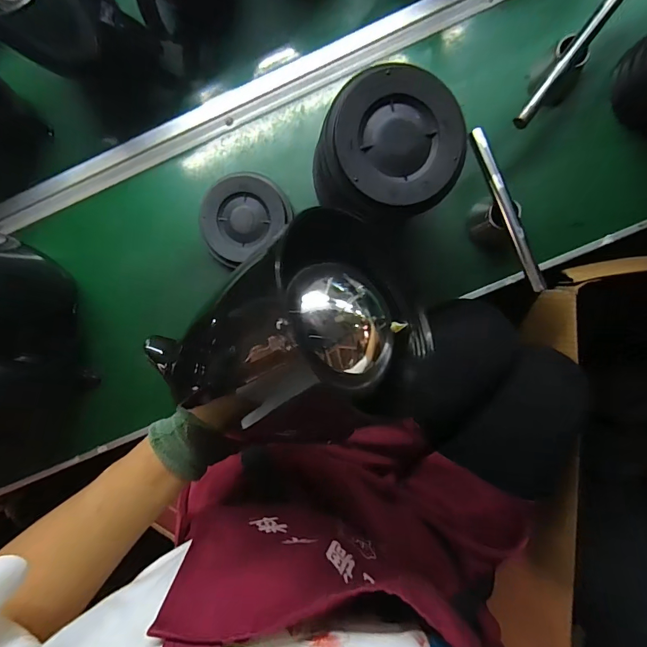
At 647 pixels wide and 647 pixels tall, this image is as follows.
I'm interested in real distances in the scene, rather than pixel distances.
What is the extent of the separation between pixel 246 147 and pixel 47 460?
1.693ft

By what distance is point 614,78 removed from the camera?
1.628ft

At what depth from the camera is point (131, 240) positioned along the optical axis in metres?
0.57

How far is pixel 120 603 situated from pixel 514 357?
1.474 feet

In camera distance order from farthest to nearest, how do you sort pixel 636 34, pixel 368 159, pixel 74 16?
1. pixel 636 34
2. pixel 74 16
3. pixel 368 159

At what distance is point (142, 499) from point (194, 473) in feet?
0.14

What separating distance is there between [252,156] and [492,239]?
339 millimetres

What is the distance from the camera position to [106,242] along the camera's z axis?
571 millimetres

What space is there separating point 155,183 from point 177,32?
0.19m

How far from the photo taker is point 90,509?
1.064 feet

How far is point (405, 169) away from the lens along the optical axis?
34.2cm

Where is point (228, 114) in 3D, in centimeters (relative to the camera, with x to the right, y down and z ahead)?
(-12.5, -27.8, 54.7)

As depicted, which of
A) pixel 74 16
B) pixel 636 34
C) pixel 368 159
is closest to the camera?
pixel 368 159

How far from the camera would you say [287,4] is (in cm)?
54.6

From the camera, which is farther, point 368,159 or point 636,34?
point 636,34

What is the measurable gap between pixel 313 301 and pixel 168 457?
7.89 inches

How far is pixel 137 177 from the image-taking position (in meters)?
0.56

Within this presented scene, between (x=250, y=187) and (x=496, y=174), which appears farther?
(x=250, y=187)

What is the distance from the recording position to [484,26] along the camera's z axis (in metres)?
0.50

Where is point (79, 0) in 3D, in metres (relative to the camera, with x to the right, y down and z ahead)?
(-0.258, -0.343, 0.446)

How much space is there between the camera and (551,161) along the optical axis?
508 millimetres

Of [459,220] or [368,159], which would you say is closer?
[368,159]

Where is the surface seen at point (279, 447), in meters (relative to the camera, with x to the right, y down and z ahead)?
(-0.048, 0.139, 0.440)
